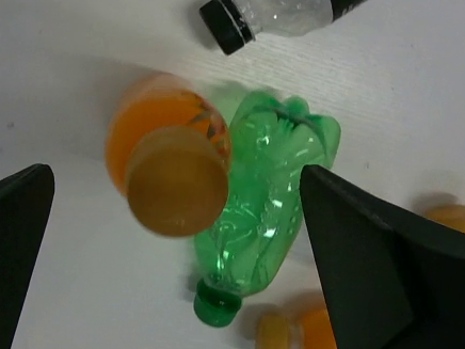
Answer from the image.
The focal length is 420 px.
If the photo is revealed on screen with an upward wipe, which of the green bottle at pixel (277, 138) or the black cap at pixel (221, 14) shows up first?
the green bottle
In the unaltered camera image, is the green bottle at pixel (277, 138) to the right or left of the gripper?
right
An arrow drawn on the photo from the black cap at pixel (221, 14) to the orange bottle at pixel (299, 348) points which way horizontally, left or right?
right
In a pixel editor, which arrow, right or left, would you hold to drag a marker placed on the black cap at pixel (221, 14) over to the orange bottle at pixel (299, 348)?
right
